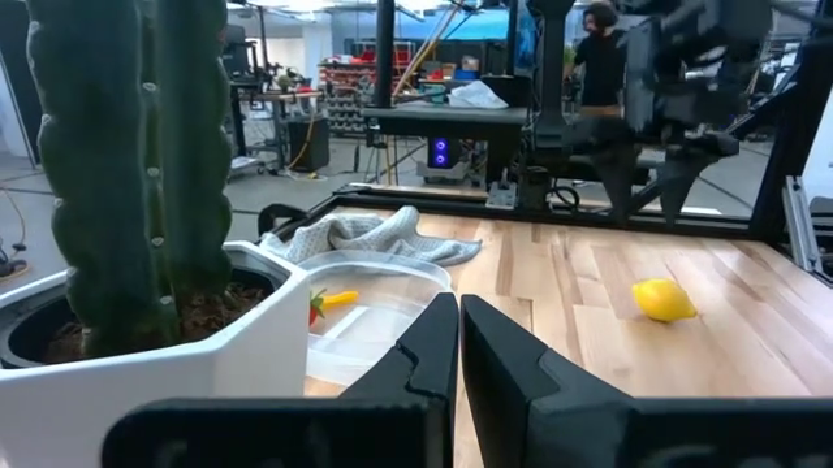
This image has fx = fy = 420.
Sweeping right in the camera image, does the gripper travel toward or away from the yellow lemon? toward
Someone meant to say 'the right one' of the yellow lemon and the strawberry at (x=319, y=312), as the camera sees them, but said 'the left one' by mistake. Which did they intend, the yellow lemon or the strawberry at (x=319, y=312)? the yellow lemon
